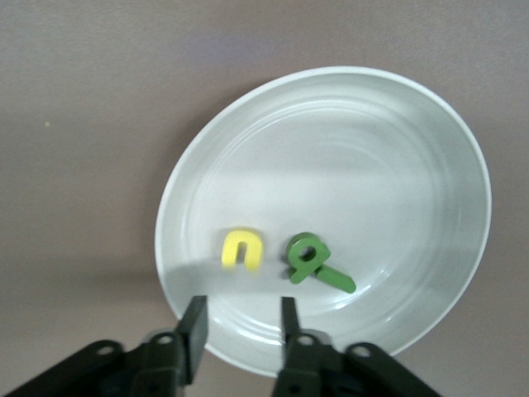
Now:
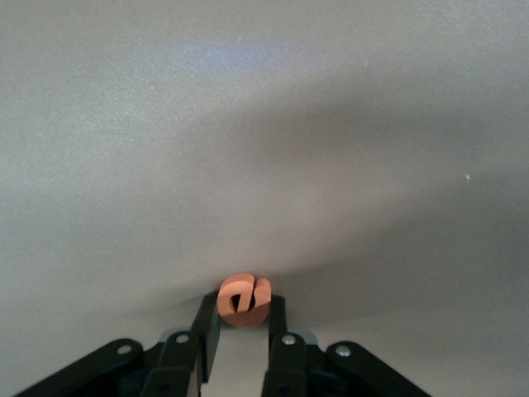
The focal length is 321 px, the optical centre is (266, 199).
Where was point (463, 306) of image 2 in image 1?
[48, 232]
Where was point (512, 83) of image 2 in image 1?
[81, 59]
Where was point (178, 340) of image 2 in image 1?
on the gripper
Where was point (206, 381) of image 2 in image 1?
on the gripper
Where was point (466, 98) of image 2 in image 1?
[44, 59]
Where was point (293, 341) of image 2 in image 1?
on the gripper
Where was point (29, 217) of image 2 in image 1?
out of view
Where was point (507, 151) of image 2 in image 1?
[80, 113]
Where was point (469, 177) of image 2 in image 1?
[48, 125]
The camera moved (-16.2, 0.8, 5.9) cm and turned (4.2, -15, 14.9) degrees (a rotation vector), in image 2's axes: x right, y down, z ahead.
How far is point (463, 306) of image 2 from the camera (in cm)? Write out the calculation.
In image 1: (48, 232)
Lens distortion: small
Without the rotation = (48, 232) rotated by (-4.2, 15, -14.9) degrees = (168, 290)
Shift in x = 168 - 463 = -295 px
Pixels from centre = 168 - 266 = -98 px
Depth = (focal length * move right - pixels from centre * move ahead) / shift = (321 * (-16.2) - (-98) * 5.9) / (-295) = (-5200.2 - (-578.2)) / (-295) = -4622 / (-295) = 15.7 cm
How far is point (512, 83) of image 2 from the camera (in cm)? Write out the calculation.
In image 1: (81, 59)
Lens distortion: small
Without the rotation = (81, 59) rotated by (-4.2, 15, -14.9) degrees = (160, 135)
Shift in x = 160 - 512 = -352 px
Pixels from centre = 160 - 266 = -106 px
Depth = (focal length * move right - pixels from centre * move ahead) / shift = (321 * (-16.2) - (-106) * 5.9) / (-352) = (-5200.2 - (-625.4)) / (-352) = -4574.8 / (-352) = 13.0 cm
